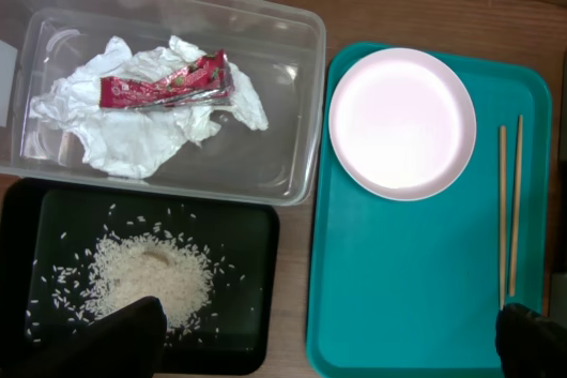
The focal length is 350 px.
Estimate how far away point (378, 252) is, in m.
0.434
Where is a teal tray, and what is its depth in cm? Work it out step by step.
Location: (403, 308)
Endpoints: (316, 213), (545, 226)
Span in the image = √((545 - 316)² + (226 - 213)²) = 229 px
True span ≈ 30.4 cm
Distance from the camera = focal length · true span / span in the image = 350 · 30.4 / 229 = 46.5 cm
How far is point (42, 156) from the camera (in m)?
0.371
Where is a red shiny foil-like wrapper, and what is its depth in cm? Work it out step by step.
Location: (199, 84)
Endpoints: (99, 106), (230, 75)
Span in the image = √((230 - 99)² + (106 - 75)²) = 135 px
True span ≈ 13.3 cm
Distance from the camera = focal length · true span / span in the image = 350 · 13.3 / 135 = 34.5 cm
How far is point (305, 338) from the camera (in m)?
0.413
